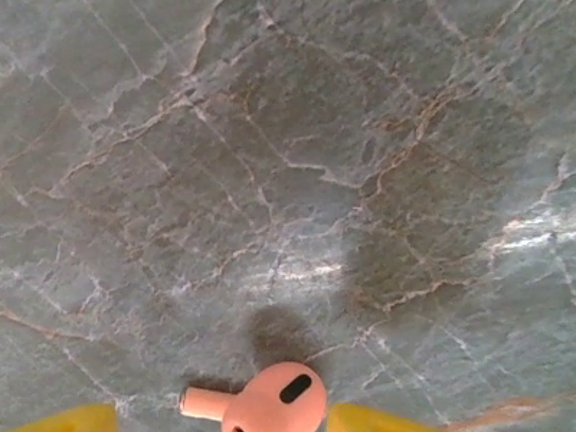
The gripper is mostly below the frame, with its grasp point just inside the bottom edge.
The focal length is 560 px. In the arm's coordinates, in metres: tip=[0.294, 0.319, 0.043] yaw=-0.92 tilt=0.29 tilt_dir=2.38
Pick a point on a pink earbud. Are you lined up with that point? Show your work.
Pink earbud: at (268, 414)
Where the gripper would land: (255, 338)
Error right in the picture ~ 0.005 m
Error up in the picture ~ -0.008 m
Picture right, in the arm's axes = (cos(yaw), sin(yaw)) = (cos(-0.92), sin(-0.92)) = (0.606, -0.796)
Picture up, in the arm's axes = (-sin(yaw), cos(yaw)) = (0.796, 0.606)
Move = error right * picture right + error up * picture up = 0.005 * (0.606, -0.796) + (-0.008) * (0.796, 0.606) = (-0.003, -0.009) m
Target = tip + move = (0.294, 0.319) + (-0.003, -0.009) = (0.291, 0.310) m
Length of the move = sqrt((-0.003)**2 + (-0.009)**2) = 0.009 m
Lined up (within 0.02 m)? 0.009 < 0.02, so yes
